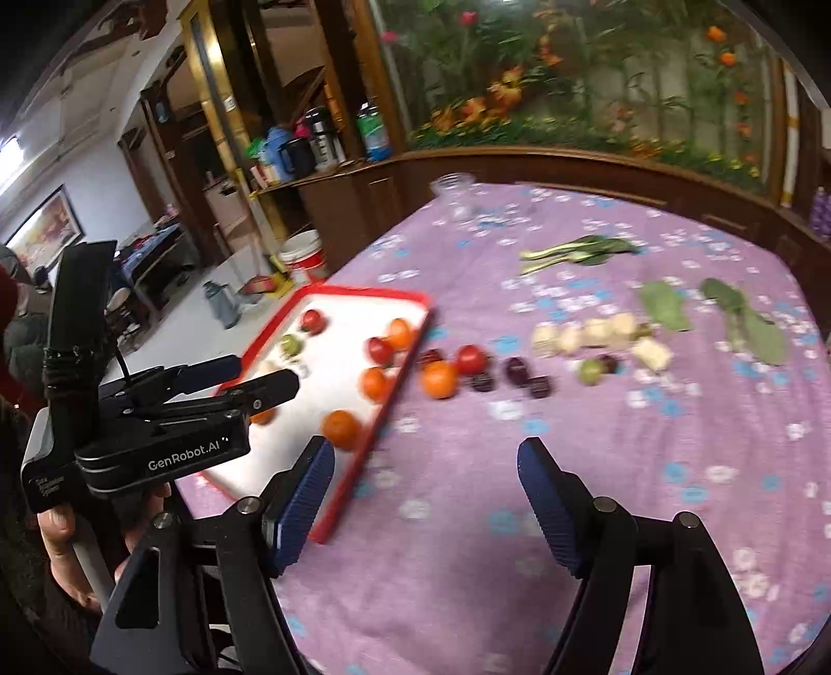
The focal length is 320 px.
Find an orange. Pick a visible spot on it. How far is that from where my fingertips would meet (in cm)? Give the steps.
Where the fingertips would meet: at (426, 445), depth ≈ 12.9 cm
Orange: at (338, 427), depth ≈ 27.4 cm
Forward = object depth - fingertip depth = 27.4 - 12.9 = 14.5 cm
Right of the fingertips ≈ -7.7 cm
Down from the fingertips ≈ 2.6 cm
Straight-line distance = sqrt(forward^2 + right^2 + down^2) = sqrt(14.5^2 + (-7.7)^2 + 2.6^2) = 16.6 cm
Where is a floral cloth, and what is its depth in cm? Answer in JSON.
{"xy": [437, 575], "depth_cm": 19.7}
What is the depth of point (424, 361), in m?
0.33
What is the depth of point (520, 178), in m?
1.17
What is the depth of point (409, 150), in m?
1.34
